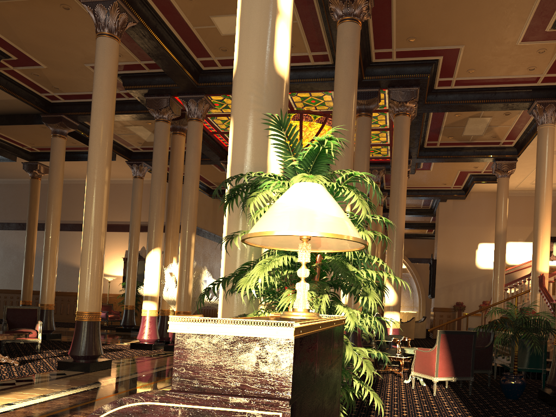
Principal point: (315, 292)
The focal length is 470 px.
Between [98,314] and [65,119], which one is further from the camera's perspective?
[65,119]

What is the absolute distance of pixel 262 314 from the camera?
7.50 feet

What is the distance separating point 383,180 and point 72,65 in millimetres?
11399

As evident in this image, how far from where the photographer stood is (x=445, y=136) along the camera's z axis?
44.6 feet

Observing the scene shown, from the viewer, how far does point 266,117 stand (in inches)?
110

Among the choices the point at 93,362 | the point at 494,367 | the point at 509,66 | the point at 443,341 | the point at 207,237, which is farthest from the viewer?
the point at 207,237

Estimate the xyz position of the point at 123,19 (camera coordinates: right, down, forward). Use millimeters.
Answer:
(-3188, -4448, 7698)

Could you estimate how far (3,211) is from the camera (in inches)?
841

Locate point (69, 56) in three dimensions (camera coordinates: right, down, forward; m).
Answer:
(-5.25, -4.98, 9.96)

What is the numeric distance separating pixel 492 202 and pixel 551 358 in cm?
1239

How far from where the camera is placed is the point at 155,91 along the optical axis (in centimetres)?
1076

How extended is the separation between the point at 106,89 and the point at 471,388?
730 cm

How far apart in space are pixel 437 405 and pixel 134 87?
31.5 feet

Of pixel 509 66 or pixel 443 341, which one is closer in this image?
pixel 443 341

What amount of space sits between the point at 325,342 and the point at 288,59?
7.44 feet

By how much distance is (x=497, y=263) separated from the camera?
1458 cm

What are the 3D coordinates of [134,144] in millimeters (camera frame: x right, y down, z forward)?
(-5959, -4851, 15426)

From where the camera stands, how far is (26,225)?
17022 millimetres

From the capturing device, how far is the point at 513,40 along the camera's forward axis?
870 cm

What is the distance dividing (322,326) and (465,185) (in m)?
18.8

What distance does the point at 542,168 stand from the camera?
10401 mm

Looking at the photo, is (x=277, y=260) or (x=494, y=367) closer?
(x=277, y=260)

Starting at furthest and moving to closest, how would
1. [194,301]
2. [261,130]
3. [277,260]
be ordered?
1. [194,301]
2. [261,130]
3. [277,260]
